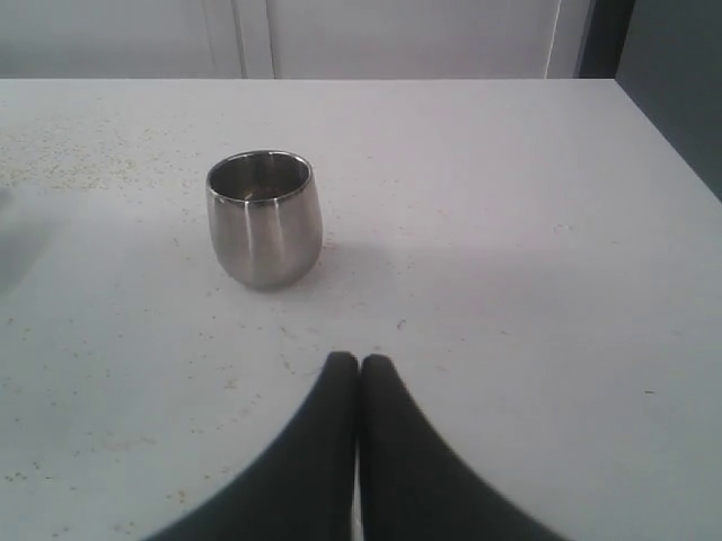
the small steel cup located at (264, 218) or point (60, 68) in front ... The small steel cup located at (264, 218).
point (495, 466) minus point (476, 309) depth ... -9 centimetres.
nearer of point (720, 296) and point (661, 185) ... Point (720, 296).
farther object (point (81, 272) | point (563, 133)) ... Point (563, 133).
